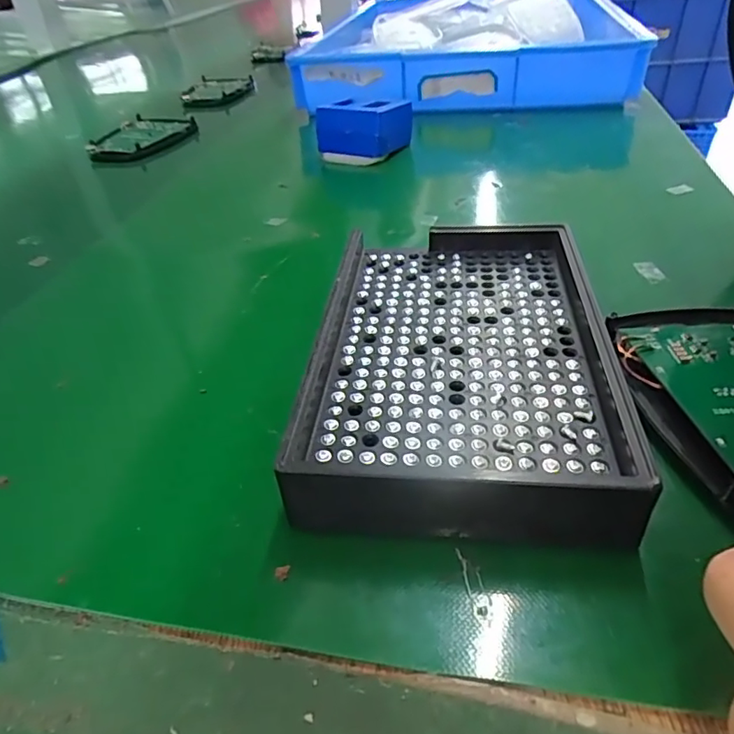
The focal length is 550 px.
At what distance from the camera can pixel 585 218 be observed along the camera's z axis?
17.95 inches

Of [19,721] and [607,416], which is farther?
[607,416]

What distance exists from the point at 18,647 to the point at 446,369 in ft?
0.437

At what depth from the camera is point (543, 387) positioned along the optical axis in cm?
16.4

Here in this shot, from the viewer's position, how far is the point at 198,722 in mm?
112

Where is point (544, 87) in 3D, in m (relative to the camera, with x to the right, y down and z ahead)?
(0.140, -0.220, 0.429)

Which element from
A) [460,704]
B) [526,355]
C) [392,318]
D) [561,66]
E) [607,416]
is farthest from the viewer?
[561,66]

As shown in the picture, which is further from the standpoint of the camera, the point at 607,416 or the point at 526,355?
the point at 526,355

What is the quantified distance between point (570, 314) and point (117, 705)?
0.172 m

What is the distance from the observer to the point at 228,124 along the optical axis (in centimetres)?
56.5

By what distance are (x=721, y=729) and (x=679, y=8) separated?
6.083 ft

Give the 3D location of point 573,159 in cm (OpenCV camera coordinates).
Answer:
(17.0, -17.1, 44.8)

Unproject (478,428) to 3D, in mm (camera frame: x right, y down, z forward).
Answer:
(31, 17, 153)

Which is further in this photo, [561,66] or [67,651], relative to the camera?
[561,66]

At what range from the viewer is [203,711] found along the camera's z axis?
0.374 feet

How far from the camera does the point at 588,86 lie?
42.4cm

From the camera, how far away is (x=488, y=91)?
445 millimetres

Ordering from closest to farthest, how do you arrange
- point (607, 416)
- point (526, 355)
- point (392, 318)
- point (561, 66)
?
point (607, 416) < point (526, 355) < point (392, 318) < point (561, 66)

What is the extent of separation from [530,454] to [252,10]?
180.9 centimetres

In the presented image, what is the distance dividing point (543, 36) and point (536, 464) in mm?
609

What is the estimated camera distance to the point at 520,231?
228 mm

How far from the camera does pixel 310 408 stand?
151 millimetres

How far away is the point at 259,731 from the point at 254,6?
1867 millimetres
